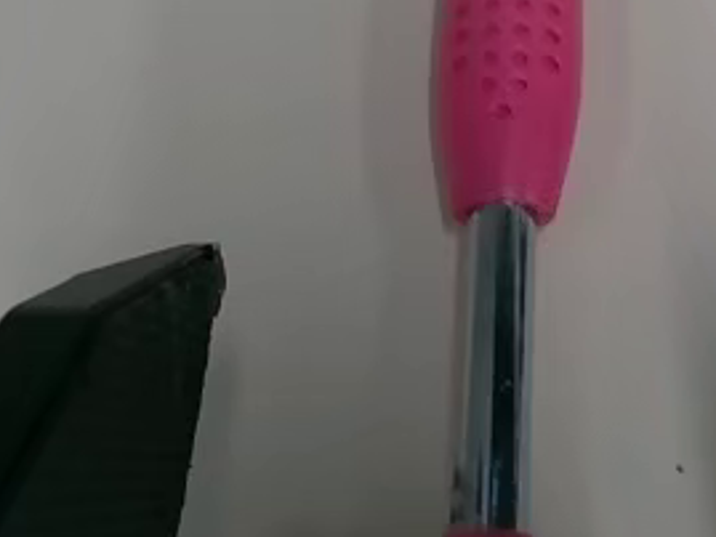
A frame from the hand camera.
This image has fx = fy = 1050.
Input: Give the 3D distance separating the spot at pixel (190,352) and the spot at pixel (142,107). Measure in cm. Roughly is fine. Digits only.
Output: 7
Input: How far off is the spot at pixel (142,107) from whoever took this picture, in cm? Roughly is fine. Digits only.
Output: 16
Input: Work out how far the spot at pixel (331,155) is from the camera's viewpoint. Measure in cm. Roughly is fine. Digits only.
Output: 15
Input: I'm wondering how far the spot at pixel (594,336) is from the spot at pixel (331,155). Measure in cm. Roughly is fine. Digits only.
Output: 5
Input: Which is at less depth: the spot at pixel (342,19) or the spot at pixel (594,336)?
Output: spot at pixel (594,336)
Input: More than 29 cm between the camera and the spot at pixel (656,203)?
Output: no
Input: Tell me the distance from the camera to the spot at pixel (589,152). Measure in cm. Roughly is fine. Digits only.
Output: 15
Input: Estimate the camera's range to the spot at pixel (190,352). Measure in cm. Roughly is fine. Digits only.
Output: 10
